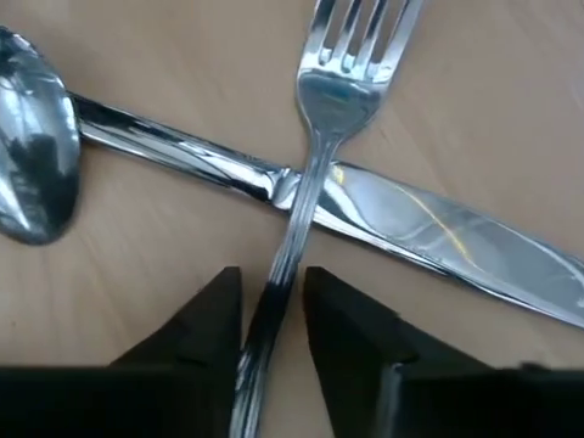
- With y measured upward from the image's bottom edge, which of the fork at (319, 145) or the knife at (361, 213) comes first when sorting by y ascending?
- The knife
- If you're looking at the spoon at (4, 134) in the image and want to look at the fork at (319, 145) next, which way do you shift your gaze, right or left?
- Right
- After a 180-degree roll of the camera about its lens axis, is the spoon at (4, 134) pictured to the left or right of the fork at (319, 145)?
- Right
